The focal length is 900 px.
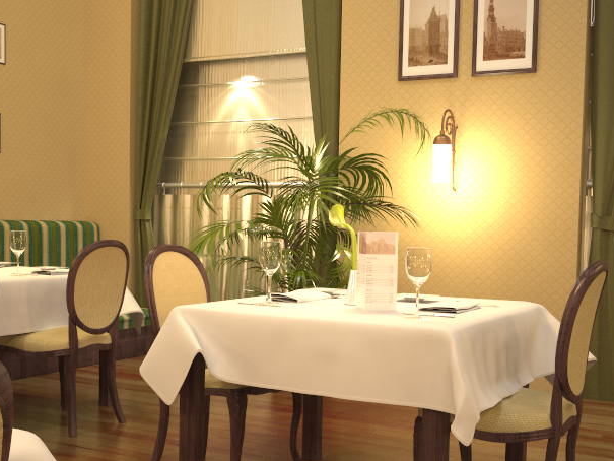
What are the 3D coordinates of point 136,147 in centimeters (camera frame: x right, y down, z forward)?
(-137, -66, 723)

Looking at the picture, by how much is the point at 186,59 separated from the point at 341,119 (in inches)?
60.1

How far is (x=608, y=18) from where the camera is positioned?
5.50 meters

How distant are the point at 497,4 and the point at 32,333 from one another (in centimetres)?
349

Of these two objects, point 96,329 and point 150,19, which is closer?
point 96,329

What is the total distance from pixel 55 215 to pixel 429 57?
10.5 ft

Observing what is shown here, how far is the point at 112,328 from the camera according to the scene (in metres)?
4.57

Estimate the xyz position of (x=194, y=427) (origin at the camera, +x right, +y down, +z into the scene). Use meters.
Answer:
(-0.40, 0.70, 3.14)

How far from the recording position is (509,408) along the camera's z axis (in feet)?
9.50

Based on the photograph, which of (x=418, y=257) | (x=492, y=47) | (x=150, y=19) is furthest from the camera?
(x=150, y=19)

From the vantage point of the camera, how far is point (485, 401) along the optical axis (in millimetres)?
2764

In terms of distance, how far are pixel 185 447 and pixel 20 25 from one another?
467 centimetres

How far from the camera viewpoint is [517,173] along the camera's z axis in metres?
5.74

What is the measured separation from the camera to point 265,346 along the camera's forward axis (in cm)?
293

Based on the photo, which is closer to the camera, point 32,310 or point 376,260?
point 376,260

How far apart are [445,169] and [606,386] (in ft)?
5.43

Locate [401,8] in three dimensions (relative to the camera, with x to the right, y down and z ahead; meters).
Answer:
(0.63, -1.47, 6.09)

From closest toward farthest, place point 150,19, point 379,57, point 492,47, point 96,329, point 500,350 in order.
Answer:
point 500,350
point 96,329
point 492,47
point 379,57
point 150,19

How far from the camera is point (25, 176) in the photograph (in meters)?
6.88

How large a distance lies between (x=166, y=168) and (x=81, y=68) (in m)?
1.08

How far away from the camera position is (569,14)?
5.59m

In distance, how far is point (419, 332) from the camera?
2.69 meters

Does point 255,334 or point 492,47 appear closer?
point 255,334
